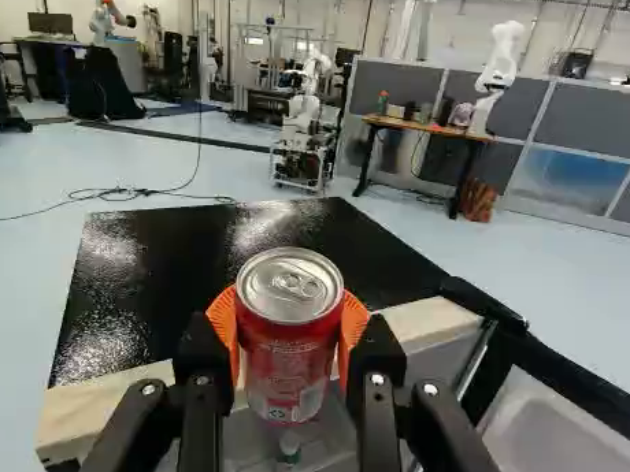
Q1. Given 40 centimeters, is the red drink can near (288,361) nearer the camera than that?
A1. yes

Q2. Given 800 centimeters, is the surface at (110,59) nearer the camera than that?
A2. yes

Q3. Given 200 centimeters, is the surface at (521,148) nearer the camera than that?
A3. no

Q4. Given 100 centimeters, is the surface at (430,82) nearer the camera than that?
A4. no

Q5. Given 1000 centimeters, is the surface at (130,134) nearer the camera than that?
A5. yes

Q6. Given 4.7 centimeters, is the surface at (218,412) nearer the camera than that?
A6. no

